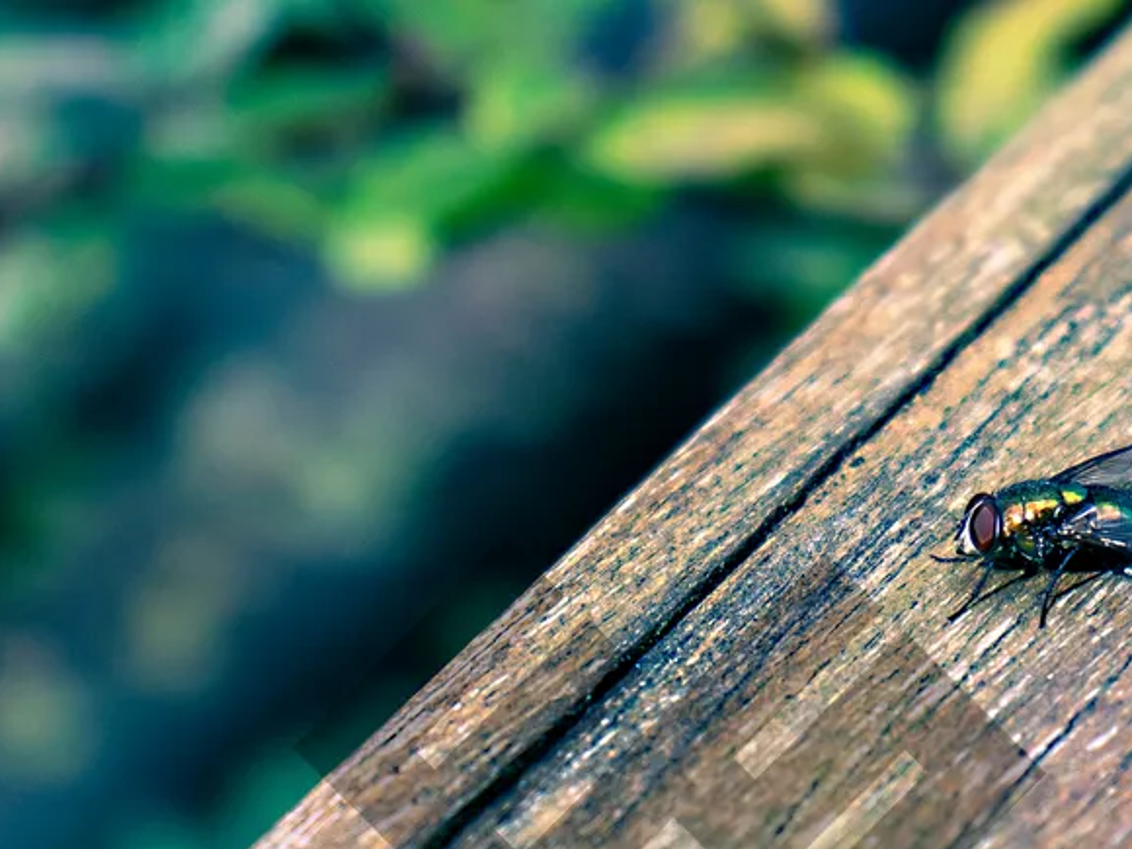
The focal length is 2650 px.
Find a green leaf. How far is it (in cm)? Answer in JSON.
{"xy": [764, 125], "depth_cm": 16.5}
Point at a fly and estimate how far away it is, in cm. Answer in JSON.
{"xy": [1066, 525], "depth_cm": 10.6}
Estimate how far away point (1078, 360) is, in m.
0.11
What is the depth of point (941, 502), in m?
0.10
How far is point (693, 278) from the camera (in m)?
0.20
